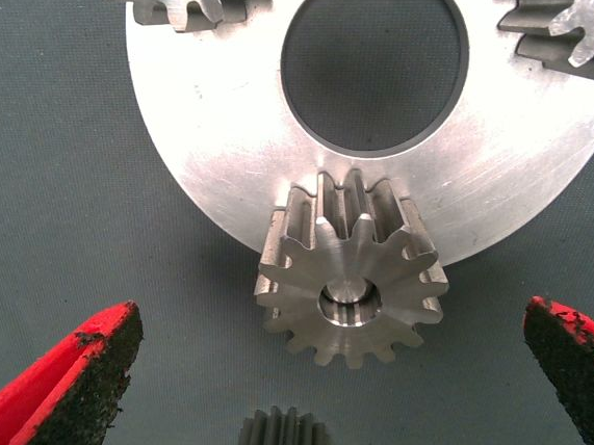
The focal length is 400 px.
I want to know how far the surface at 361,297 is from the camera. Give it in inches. about 4.5 inches
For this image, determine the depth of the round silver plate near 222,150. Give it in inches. about 4.8 inches
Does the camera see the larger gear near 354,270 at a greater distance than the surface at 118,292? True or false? false
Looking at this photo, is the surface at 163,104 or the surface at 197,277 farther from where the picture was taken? the surface at 197,277
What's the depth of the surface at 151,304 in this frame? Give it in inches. about 6.4 inches
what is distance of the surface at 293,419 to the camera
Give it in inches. about 7.2 inches
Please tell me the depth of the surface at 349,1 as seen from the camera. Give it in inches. about 4.2 inches
